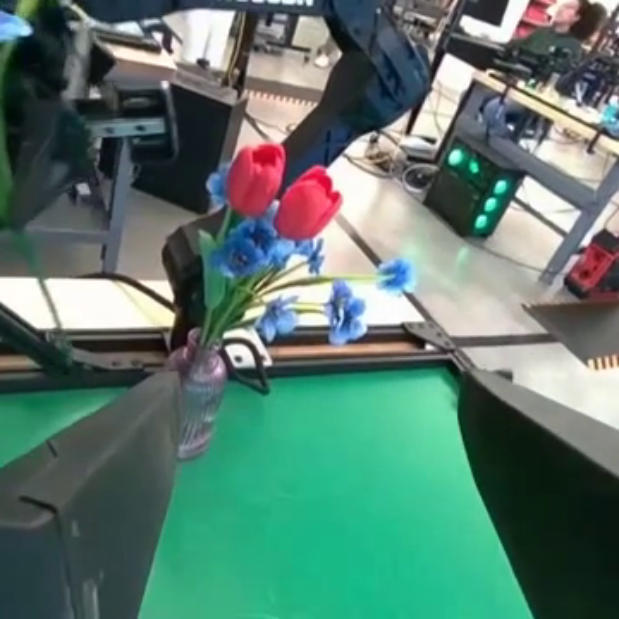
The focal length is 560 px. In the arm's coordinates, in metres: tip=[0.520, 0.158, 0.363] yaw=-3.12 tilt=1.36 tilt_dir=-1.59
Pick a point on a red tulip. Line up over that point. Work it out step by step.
Red tulip: pixel (312, 200)
Going straight down, the gripper lands: below the image
Error right in the image ≈ 0.028 m
Error up in the image ≈ 0.225 m
Image right, in the arm's axes = (cos(yaw), sin(yaw)) = (cos(-3.12), sin(-3.12)) = (-1.000, -0.022)
Image up, in the arm's axes = (-sin(yaw), cos(yaw)) = (0.022, -1.000)
Move = error right × image right + error up × image up = 0.028 × (-1.000, -0.022) + 0.225 × (0.022, -1.000) = (-0.023, -0.226) m
New position = tip + move = (0.520, 0.158) + (-0.023, -0.226) = (0.497, -0.068) m
Distance to move = √((-0.023)² + (-0.226)²) = 0.227 m
Lined up already (within 0.02 m)? 0.227 ≥ 0.02, so no
